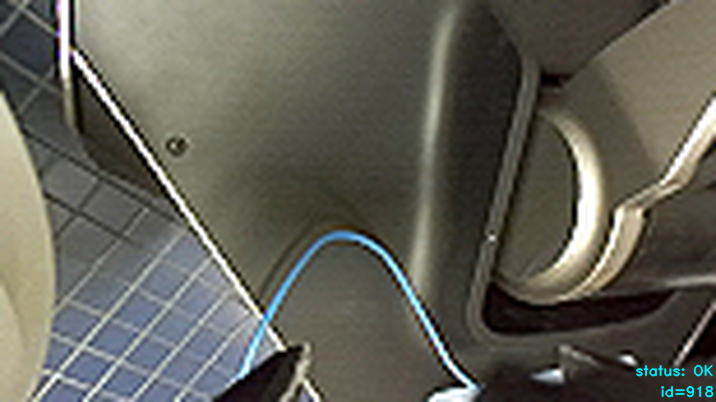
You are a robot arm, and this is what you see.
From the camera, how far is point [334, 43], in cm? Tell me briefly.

The camera is 22.1 cm from point [334, 43].

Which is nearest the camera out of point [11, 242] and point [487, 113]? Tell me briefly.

Point [11, 242], by the look of it.

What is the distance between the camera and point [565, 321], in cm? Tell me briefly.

Roughly 30.2 cm from the viewpoint.

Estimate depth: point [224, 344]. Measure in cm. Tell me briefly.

Point [224, 344] sits about 60.2 cm away.

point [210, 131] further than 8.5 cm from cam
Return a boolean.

true

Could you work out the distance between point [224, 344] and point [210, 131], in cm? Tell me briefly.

Around 47.9 cm.

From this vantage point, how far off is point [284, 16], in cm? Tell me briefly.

Around 20.9 cm.

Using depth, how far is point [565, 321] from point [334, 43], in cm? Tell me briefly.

25.3 cm or so.

